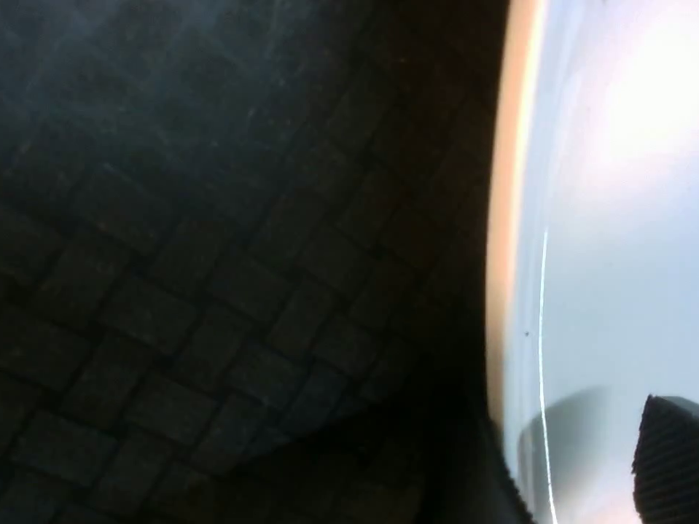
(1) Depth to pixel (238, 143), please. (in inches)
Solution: 3.1 in.
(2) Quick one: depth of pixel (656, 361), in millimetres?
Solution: Its depth is about 129 mm.
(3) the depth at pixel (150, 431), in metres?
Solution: Close to 0.085 m.
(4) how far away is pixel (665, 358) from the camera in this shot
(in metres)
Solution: It's roughly 0.130 m from the lens.
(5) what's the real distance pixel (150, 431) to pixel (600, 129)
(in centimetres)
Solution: Approximately 8.1 cm.
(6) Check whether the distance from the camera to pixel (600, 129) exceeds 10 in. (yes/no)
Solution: No.
